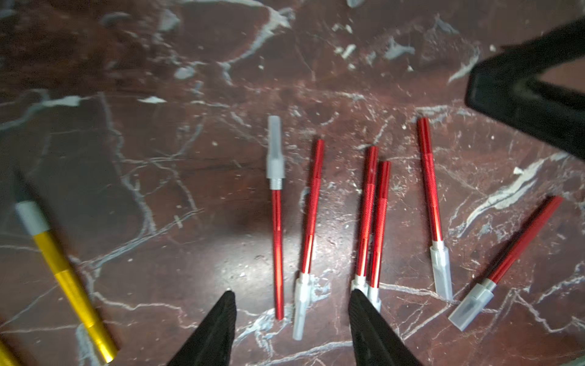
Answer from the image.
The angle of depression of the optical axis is 80 deg.
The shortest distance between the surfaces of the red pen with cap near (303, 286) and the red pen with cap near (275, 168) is 0.3 in.
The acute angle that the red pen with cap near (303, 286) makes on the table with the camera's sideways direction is 85 deg.
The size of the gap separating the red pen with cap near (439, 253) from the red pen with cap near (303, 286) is 3.1 in.
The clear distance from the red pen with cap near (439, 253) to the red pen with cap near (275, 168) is 4.3 in.
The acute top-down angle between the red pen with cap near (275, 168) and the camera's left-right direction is 89 deg.
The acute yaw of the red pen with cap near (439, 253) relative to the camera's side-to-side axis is 79 deg.
